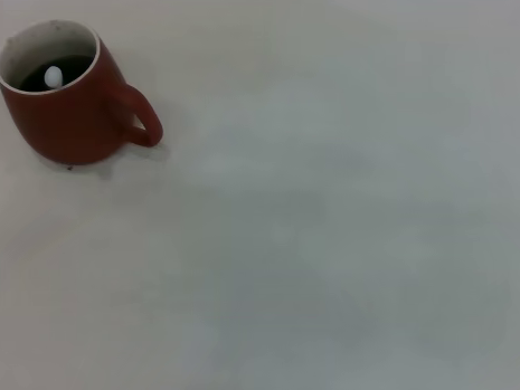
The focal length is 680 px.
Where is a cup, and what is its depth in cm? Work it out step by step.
Location: (69, 107)
Endpoints: (23, 137), (116, 66)
Span in pixels = sqrt((116 - 23)^2 + (137 - 66)^2) = 117 px
True span: about 9.8 cm
Depth = focal length * true span / span in pixels = 680 * 9.8 / 117 = 57.0 cm
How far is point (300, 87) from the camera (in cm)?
61.2
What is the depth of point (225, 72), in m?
0.621
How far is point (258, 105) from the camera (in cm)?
60.3
